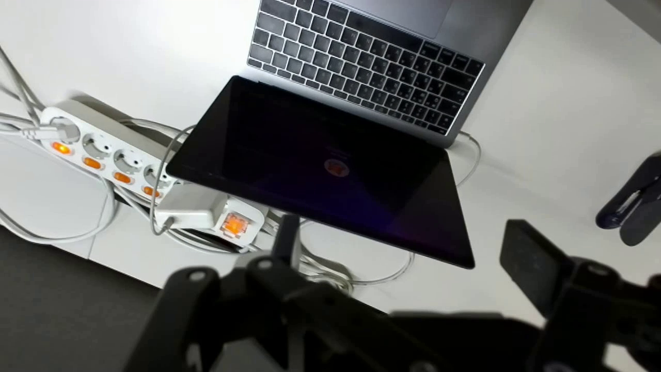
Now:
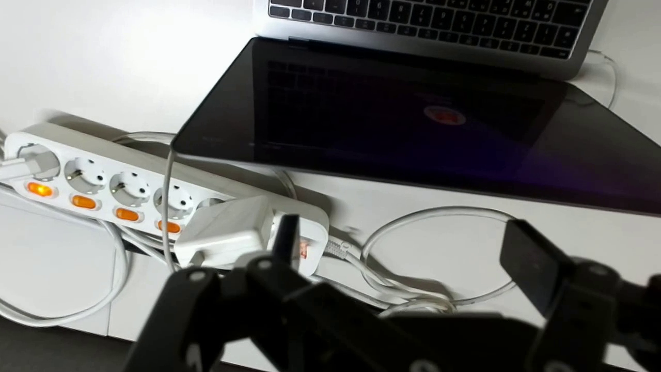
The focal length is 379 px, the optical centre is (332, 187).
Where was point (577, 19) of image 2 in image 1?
[453, 112]
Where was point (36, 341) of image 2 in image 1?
[28, 252]
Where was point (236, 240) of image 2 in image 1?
[196, 214]
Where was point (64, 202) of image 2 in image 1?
[78, 160]
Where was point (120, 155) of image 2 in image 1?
[125, 136]
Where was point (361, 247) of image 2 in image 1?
hidden
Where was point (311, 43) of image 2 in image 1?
[272, 88]
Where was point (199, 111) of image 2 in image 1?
[185, 144]
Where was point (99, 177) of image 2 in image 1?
[105, 147]
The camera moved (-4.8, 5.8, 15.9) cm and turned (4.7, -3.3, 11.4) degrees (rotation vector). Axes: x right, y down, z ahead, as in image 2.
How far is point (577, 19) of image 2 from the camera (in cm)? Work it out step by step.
In image 1: (453, 112)
Lens distortion: small
Without the rotation = (453, 112) rotated by (-4.7, 3.3, -11.4) degrees = (461, 118)
Disparity in x = 461 - 577 = -116 px
Pixels from centre = 461 - 332 = 129 px
Depth = (focal length · move right - pixels from centre · move ahead) / disparity = (379 · (-4.8) - 129 · 15.9) / (-116) = (-1819.2 - 2051.1) / (-116) = -3870.3 / (-116) = 33.4 cm
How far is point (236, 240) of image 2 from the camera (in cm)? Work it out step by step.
In image 1: (196, 214)
Lens distortion: small
Without the rotation = (196, 214) rotated by (-4.7, 3.3, -11.4) degrees = (230, 269)
Disparity in y = 269 - 240 = 29 px
Pixels from centre = 269 - 187 = 82 px
Depth = (focal length · move down - pixels from centre · move ahead) / disparity = (379 · 5.8 - 82 · 15.9) / 29 = (2198.2 - 1303.8) / 29 = 894.4 / 29 = 30.8 cm
